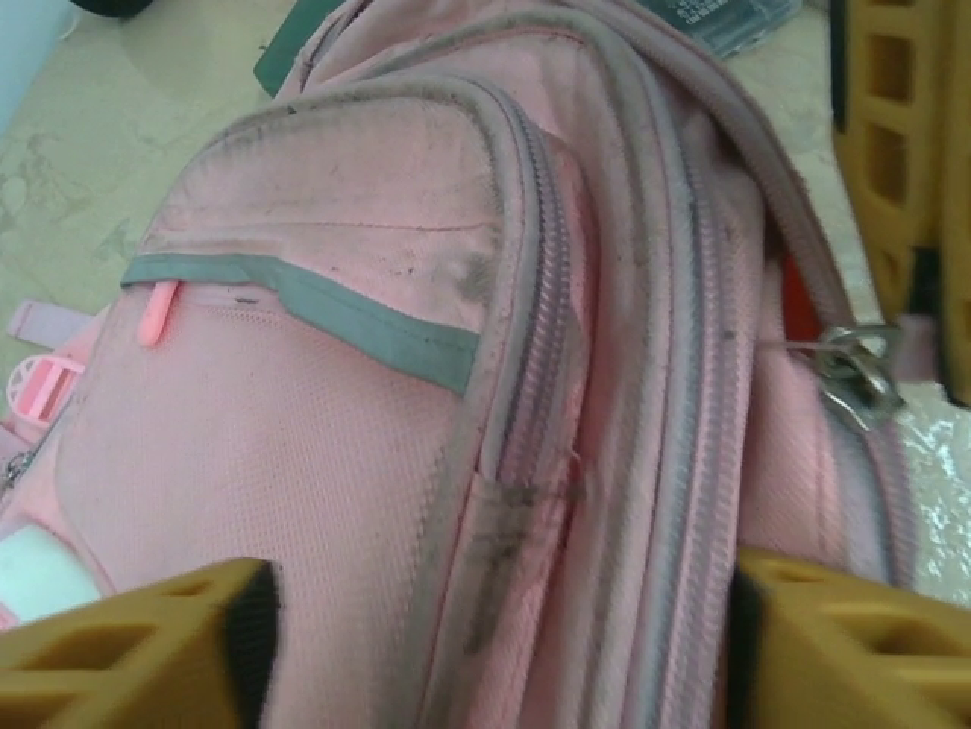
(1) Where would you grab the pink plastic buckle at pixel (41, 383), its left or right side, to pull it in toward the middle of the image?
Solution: right
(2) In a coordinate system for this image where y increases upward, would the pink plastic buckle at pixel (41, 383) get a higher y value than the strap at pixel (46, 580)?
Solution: yes
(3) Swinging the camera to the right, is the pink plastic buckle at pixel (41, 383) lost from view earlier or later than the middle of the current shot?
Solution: earlier
